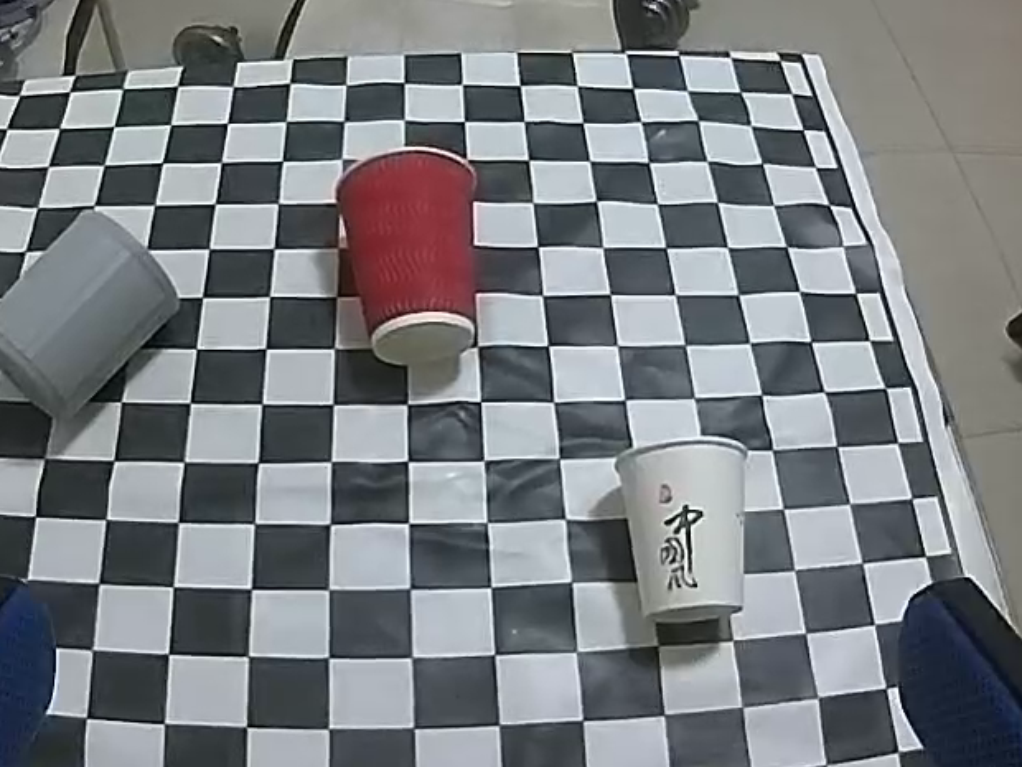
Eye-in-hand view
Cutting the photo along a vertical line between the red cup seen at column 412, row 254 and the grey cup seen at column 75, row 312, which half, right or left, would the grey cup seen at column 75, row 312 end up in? Left.
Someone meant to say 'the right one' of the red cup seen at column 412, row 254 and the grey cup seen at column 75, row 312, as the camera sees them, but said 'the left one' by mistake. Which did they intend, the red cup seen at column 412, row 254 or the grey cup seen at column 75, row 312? The red cup.
